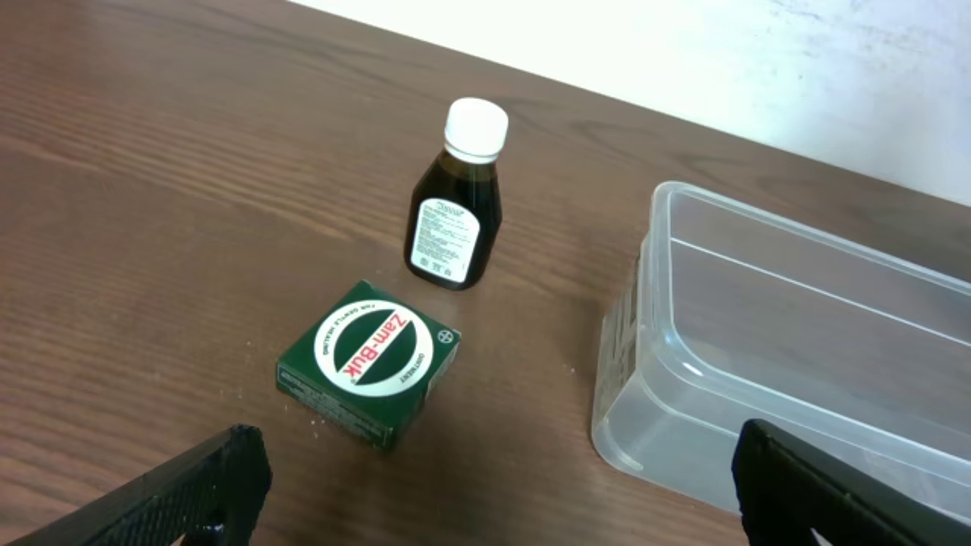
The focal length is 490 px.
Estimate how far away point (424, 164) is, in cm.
39.5
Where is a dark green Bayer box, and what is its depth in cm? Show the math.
Position in the image: (361, 369)
Edges: (329, 418), (400, 304)
Apparent size = sqrt((400 - 329)^2 + (418 - 304)^2) = 134 px
Physical size ≈ 6.4 cm
Distance = focal length * physical size / apparent size = 490 * 6.4 / 134 = 23.4 cm
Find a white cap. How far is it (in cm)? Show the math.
Position in the image: (477, 123)
Edges: (469, 161), (482, 100)
Apparent size = sqrt((482 - 469)^2 + (161 - 100)^2) = 62 px
Physical size ≈ 3.3 cm
Distance = focal length * physical size / apparent size = 490 * 3.3 / 62 = 26.1 cm
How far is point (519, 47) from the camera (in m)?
0.559
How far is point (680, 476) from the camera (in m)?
0.236
